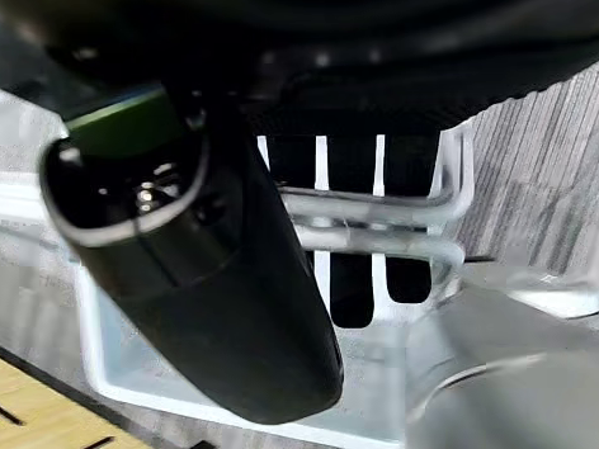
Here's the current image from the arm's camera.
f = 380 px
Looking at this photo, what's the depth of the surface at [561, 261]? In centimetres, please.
52.7 centimetres.
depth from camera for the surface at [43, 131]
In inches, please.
36.9 inches.
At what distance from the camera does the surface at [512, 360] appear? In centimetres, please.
11.3 centimetres.
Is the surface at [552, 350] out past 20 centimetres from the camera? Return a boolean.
False
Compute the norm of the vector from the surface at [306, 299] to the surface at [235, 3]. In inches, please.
1.9 inches.
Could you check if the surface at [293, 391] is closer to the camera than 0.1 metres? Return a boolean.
True
